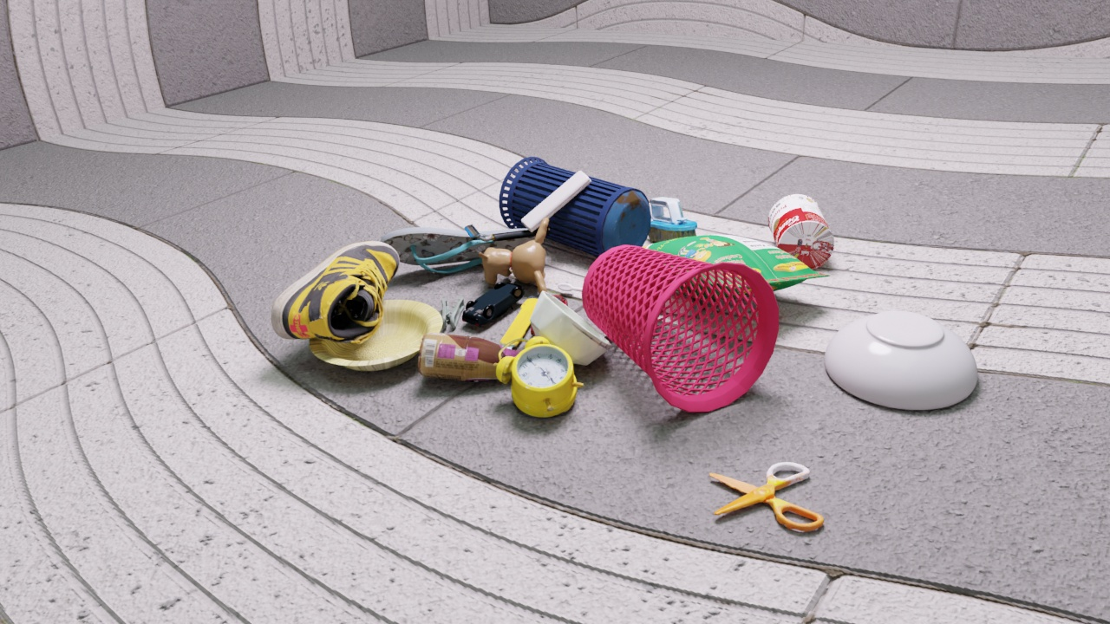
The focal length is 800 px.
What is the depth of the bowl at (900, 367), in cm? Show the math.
Opposite edges: (824, 362), (976, 363)
True size parallel to the image plane ≈ 18.8 cm
Size in the image = √((976 - 824)² + (363 - 362)²) = 152 px
Depth = focal length · true size / size in the image = 800 · 18.8 / 152 = 98.9 cm
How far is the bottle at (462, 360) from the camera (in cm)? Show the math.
Opposite edges: (421, 343), (516, 354)
True size parallel to the image plane ≈ 12.5 cm
Size in the image = √((516 - 421)² + (354 - 343)²) = 96 px
Depth = focal length · true size / size in the image = 800 · 12.5 / 96 = 104.2 cm
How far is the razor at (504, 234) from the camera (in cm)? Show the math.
Opposite edges: (464, 231), (535, 235)
True size parallel to the image plane ≈ 11.6 cm
Size in the image = √((535 - 464)² + (235 - 231)²) = 71 px
Depth = focal length · true size / size in the image = 800 · 11.6 / 71 = 130.7 cm
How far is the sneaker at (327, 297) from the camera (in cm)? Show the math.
Opposite edges: (281, 337), (397, 252)
True size parallel to the image plane ≈ 20.3 cm
Size in the image = √((397 - 281)² + (337 - 252)²) = 144 px
Depth = focal length · true size / size in the image = 800 · 20.3 / 144 = 112.8 cm
